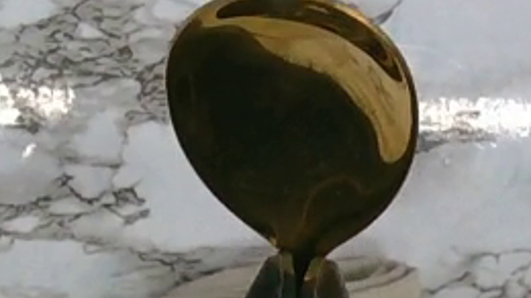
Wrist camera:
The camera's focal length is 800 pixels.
[INFO] the gold spoon width across (centimeters): 4.6
[INFO] camera-to-gold spoon distance (centimeters): 13.5
